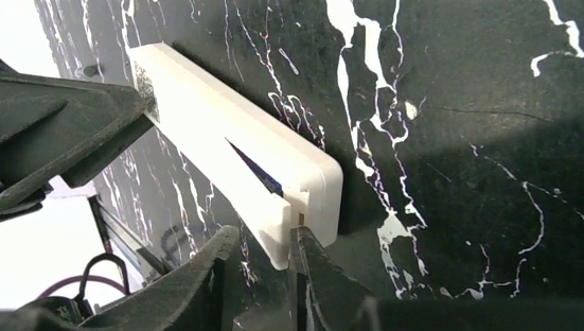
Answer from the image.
Q: What's the depth to the point at (358, 253)? Give it in mm. Digits only.
A: 160
Q: Which of the point at (336, 36) and the point at (267, 120) is at the greater distance from the camera?
A: point at (267, 120)
Q: What's the distance to the point at (263, 211) from the camera position? Give it in mm. Digits only.
A: 152
Q: Give the depth of the point at (13, 106) relative to the camera. Give it in mm. Digits only.
A: 207
Q: The point at (129, 198) vs the point at (270, 190): is the first one farther from the camera?
A: Yes
